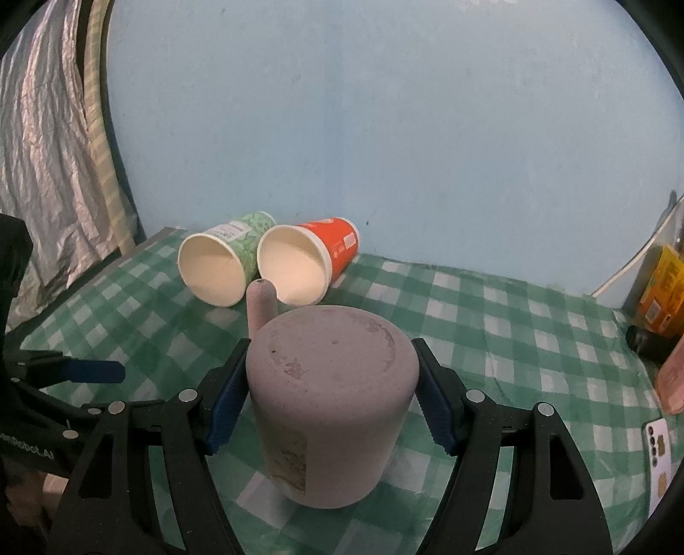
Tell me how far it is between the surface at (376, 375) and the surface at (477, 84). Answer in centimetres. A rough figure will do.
31 centimetres.
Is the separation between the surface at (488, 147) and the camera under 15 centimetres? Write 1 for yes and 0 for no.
0
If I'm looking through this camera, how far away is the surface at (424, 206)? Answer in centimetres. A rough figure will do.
30 centimetres.
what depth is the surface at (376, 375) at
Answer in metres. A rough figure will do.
0.08 metres.
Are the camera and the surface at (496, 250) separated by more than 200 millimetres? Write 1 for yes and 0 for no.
1
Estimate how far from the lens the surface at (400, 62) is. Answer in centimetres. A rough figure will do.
22 centimetres.
